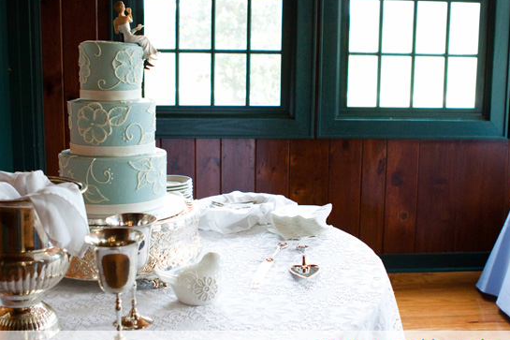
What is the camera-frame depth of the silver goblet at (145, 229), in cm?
99.5
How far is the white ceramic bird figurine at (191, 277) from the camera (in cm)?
107.8
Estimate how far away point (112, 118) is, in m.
1.278
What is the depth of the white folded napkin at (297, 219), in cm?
152.3
